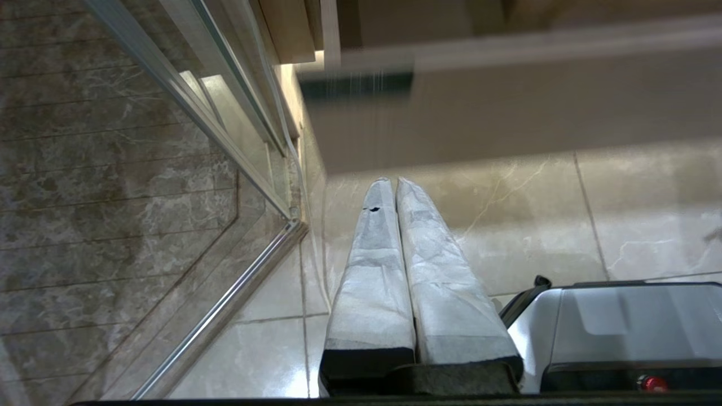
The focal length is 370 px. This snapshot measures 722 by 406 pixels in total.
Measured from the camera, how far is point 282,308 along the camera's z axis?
0.646 metres

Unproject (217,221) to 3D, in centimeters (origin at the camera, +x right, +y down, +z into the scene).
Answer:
(-25.4, 1.9, 66.9)

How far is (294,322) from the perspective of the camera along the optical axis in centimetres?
64.1

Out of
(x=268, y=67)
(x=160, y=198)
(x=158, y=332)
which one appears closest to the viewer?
(x=268, y=67)

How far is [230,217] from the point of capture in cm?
67.2

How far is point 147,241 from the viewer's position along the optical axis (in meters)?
0.655

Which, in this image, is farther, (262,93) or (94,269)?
(94,269)

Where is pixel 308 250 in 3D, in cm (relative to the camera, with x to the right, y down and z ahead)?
(-9.0, 7.3, 68.1)

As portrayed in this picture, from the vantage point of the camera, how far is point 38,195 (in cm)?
68.1

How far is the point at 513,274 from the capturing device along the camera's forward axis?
0.673 metres

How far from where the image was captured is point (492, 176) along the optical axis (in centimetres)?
72.5

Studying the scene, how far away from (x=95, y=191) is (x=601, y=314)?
2.720ft

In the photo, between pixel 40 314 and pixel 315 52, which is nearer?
pixel 315 52

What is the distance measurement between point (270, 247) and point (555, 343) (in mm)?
449

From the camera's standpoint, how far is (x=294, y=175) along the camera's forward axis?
27.01 inches

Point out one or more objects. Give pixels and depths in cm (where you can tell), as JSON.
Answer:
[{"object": "glass partition", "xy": [140, 186]}, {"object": "tiled floor", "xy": [620, 213], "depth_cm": 70.3}]

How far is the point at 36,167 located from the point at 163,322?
39.5 centimetres

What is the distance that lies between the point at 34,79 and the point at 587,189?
112.3 centimetres
